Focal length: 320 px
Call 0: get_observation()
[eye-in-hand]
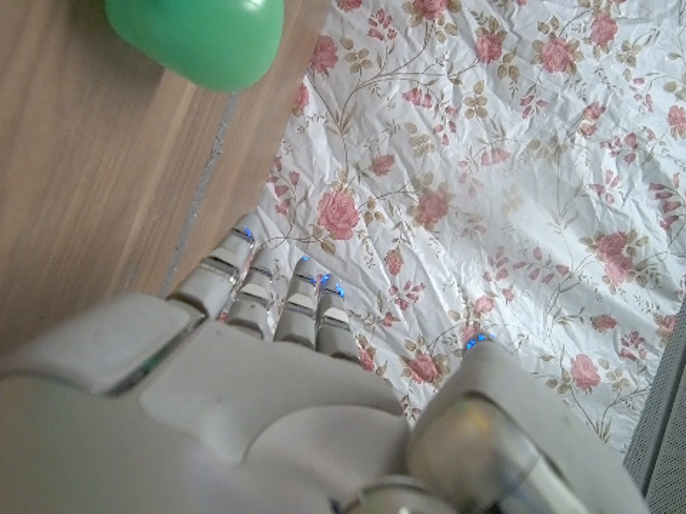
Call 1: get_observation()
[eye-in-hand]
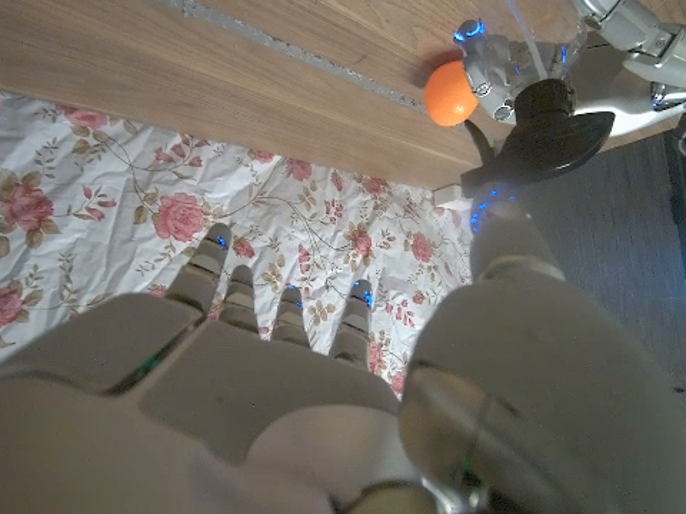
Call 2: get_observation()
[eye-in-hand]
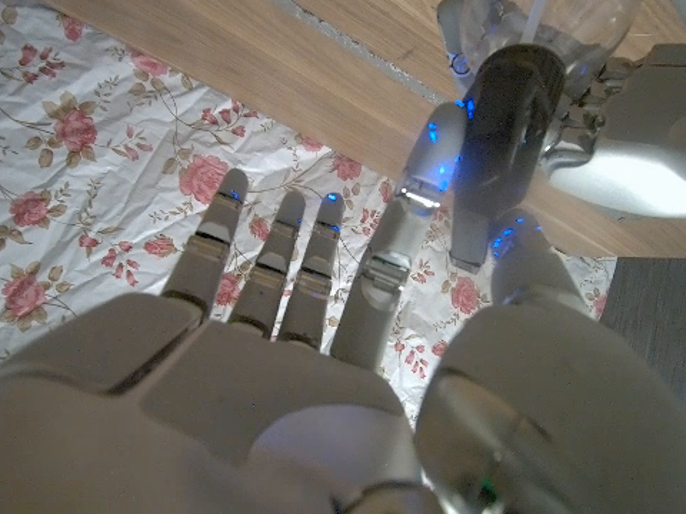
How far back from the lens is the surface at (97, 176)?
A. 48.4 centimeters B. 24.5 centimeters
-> A.
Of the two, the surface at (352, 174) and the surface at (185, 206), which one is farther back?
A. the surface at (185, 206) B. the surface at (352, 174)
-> B.
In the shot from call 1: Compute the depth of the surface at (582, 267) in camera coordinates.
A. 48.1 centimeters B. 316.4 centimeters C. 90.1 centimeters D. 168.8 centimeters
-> D.
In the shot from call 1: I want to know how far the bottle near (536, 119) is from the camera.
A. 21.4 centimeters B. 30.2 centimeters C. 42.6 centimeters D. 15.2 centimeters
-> A.
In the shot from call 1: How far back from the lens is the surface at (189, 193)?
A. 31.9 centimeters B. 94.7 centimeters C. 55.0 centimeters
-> C.
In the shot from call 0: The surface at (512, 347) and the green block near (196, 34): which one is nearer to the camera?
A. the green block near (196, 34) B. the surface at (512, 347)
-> A.
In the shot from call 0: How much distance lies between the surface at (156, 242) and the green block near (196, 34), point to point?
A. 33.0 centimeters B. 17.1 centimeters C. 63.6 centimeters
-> B.
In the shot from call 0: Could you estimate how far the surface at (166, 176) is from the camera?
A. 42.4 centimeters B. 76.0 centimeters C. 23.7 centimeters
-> C.
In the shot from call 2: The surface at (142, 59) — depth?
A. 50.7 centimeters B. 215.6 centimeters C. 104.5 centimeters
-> A.
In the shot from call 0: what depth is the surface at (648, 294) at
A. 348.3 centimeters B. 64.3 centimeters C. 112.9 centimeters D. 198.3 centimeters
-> B.
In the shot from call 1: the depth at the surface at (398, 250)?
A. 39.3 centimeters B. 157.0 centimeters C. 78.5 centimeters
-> C.
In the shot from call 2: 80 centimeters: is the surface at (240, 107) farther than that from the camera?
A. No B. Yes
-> A.
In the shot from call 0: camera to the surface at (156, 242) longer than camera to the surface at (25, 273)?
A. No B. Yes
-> B.
